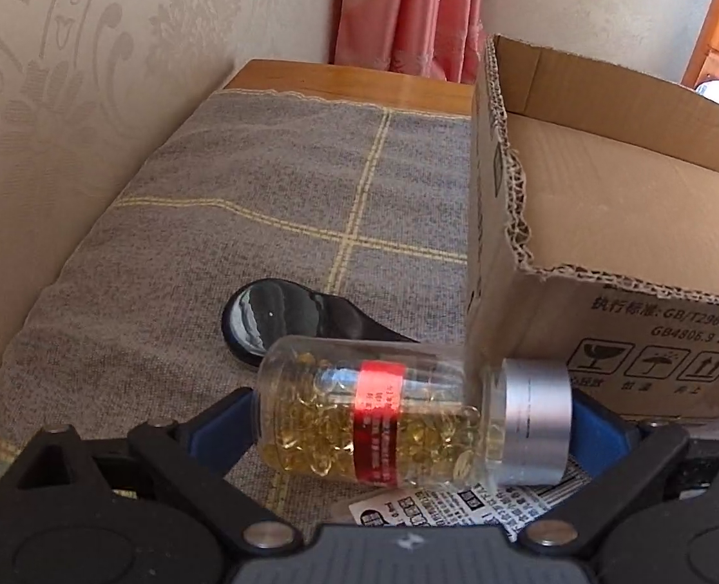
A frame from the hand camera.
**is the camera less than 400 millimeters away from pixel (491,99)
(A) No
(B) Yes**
B

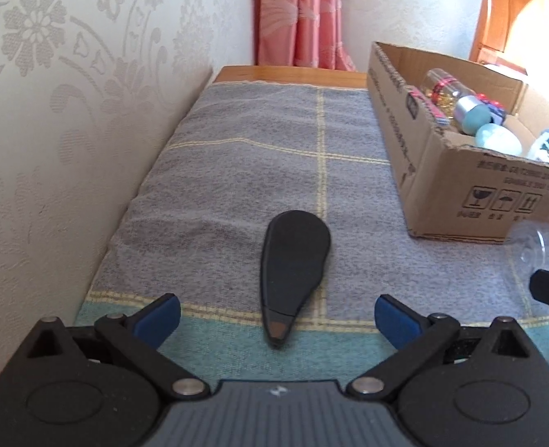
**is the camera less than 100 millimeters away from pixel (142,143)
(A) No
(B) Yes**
A

